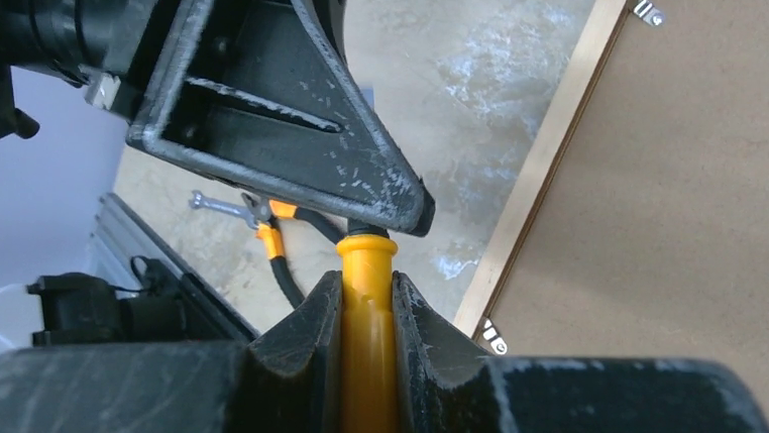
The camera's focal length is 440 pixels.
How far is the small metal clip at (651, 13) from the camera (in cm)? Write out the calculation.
True size ≈ 1.7 cm
Edge pixels: (636, 3), (663, 22)
Size in the image = sqrt((663 - 636)^2 + (22 - 3)^2) = 33 px
Depth = focal length * true size / size in the image = 440 * 1.7 / 33 = 22.7 cm
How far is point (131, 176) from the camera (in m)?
0.61
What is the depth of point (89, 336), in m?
0.37
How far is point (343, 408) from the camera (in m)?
0.10
